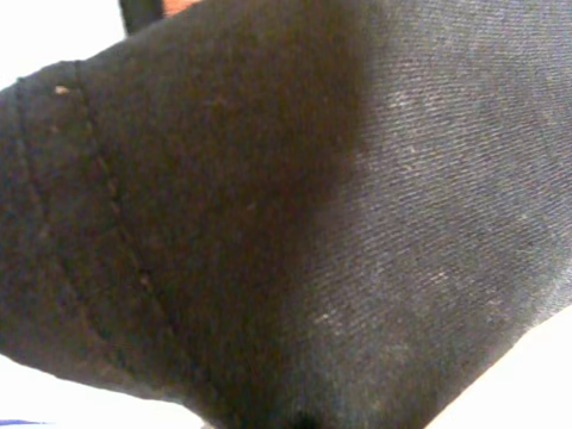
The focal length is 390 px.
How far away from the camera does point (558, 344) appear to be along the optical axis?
25.2cm

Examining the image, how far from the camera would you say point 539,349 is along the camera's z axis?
25.5cm

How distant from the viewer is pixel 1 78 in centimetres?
12.7

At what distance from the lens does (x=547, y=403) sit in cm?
30.0

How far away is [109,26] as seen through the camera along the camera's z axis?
12.3 centimetres

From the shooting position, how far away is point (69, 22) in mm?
121

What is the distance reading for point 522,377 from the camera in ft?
0.900

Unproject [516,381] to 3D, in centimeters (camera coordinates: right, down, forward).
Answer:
(17.6, 12.8, 27.7)

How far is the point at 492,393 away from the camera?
28.5 centimetres

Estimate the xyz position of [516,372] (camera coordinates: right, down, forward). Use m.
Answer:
(0.171, 0.117, 0.270)

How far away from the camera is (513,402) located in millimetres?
295
